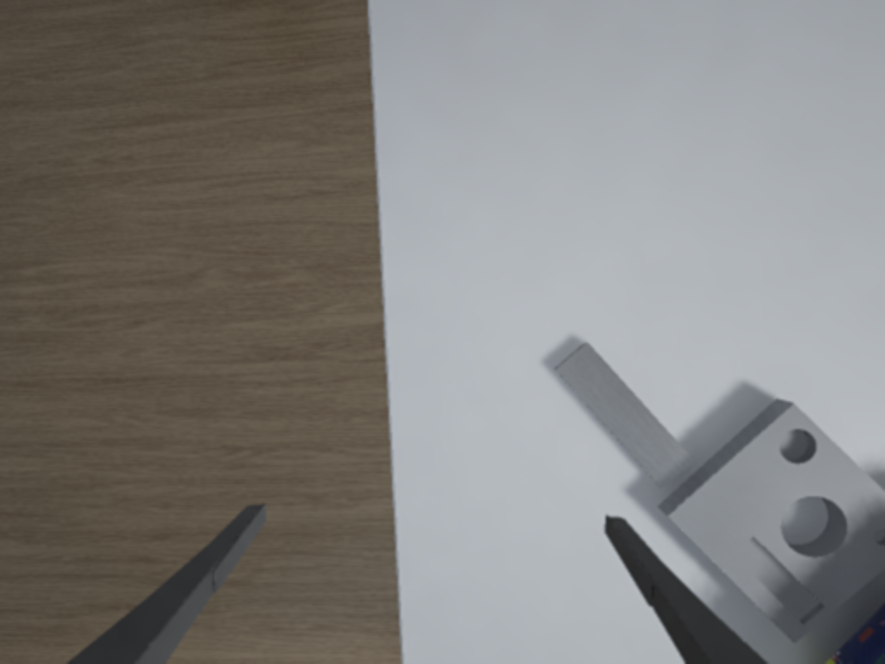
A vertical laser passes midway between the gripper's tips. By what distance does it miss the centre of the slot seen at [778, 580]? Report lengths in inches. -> 9
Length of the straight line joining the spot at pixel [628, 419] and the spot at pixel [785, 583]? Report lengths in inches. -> 6
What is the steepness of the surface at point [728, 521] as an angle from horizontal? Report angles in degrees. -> 0
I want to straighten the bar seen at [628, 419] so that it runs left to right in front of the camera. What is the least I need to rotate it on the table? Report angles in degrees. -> 48
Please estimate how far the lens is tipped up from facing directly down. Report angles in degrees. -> 5
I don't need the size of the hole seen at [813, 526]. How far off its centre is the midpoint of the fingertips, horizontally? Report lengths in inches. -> 9
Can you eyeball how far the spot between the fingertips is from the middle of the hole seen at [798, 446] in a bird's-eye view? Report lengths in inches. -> 8
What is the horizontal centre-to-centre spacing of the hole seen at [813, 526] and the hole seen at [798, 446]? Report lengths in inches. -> 2
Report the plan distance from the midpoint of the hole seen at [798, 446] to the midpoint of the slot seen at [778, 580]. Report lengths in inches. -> 3
